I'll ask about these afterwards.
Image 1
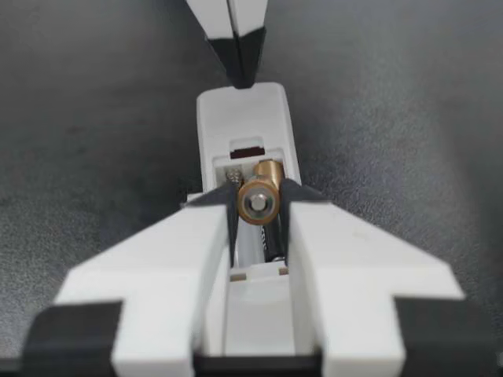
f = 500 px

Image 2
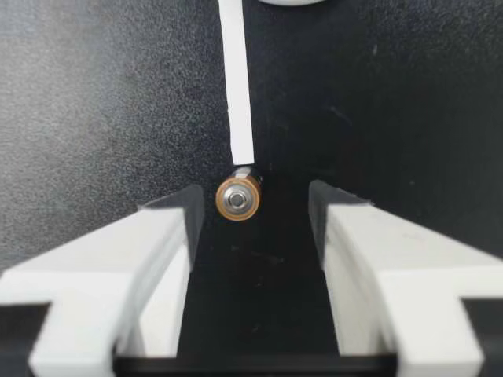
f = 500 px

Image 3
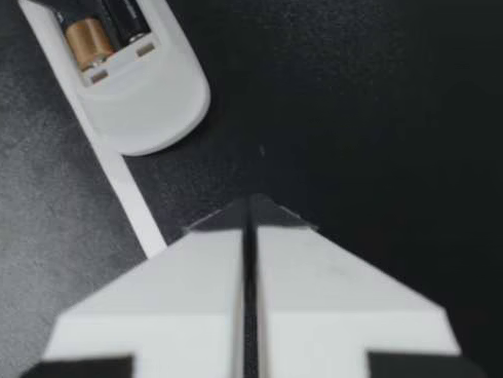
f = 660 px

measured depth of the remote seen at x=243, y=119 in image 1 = 236 mm.
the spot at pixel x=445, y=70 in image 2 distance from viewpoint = 196 mm.
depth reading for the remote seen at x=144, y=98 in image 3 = 238 mm.
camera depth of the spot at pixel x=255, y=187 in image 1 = 130 mm.
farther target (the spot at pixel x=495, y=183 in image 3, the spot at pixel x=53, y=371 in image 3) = The spot at pixel x=495, y=183 in image 3.
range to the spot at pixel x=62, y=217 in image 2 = 211 mm.
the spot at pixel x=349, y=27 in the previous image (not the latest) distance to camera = 196 mm.
